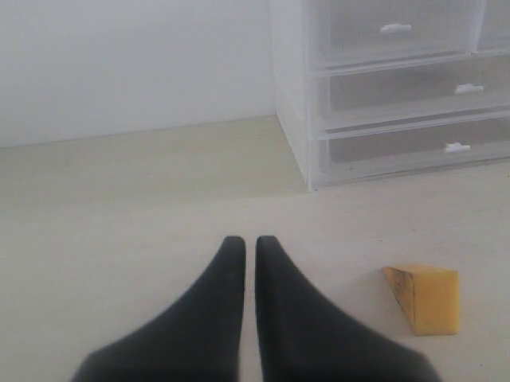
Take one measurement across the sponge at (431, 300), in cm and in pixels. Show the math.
Actual size ≈ 4.9 cm
Edges: (396, 300), (459, 300)
Size in the image = 459 − 396 = 63 px
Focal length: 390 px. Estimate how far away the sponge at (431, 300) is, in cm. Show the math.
Distance = focal length × actual size ÷ size in the image = 390 × 4.9 ÷ 63 = 30.3 cm
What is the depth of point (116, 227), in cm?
45.7
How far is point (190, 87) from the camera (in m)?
0.645
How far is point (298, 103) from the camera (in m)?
0.472
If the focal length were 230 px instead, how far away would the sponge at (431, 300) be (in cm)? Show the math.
Distance = focal length × actual size ÷ size in the image = 230 × 4.9 ÷ 63 = 17.9 cm
